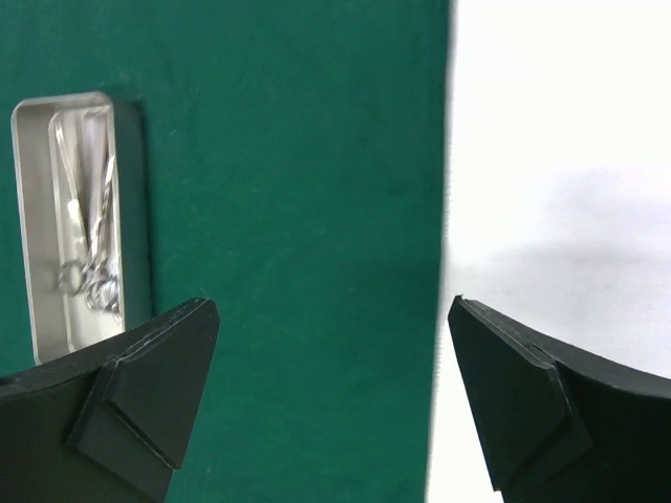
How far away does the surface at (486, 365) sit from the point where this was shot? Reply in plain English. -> Roughly 11.3 centimeters from the viewpoint.
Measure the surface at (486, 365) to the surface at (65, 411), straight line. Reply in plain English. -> Close to 9.8 centimeters.
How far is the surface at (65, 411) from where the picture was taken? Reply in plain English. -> It's 6.6 centimeters away.
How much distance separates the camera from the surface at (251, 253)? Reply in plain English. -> Estimated at 27.7 centimeters.
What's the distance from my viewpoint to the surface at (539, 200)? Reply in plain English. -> About 22.3 centimeters.
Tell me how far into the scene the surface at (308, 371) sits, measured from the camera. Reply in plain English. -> The depth is 27.3 centimeters.
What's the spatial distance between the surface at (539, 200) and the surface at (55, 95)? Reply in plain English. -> Roughly 34.9 centimeters.
